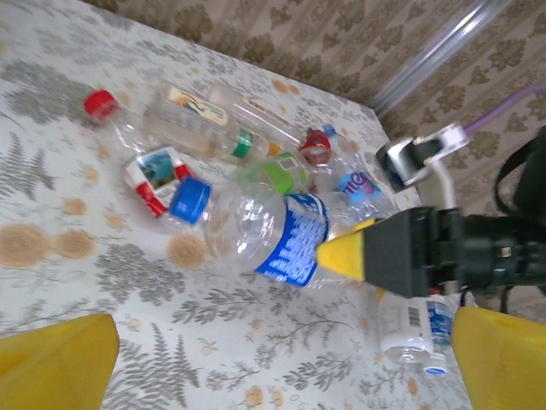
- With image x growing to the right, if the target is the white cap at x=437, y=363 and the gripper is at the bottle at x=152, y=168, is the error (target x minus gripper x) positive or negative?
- positive
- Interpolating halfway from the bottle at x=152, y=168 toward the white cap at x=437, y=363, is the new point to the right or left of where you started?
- right
